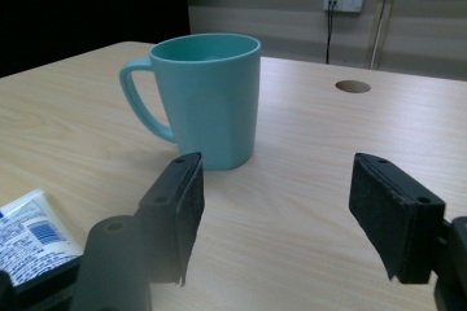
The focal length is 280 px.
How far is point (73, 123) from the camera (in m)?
0.34
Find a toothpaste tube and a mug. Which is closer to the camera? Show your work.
Toothpaste tube: pixel (26, 242), depth ≈ 15.6 cm
Mug: pixel (204, 65), depth ≈ 19.0 cm
Comparison: 15.6 < 19.0
Answer: toothpaste tube
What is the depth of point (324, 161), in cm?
26.2
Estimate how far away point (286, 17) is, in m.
1.36
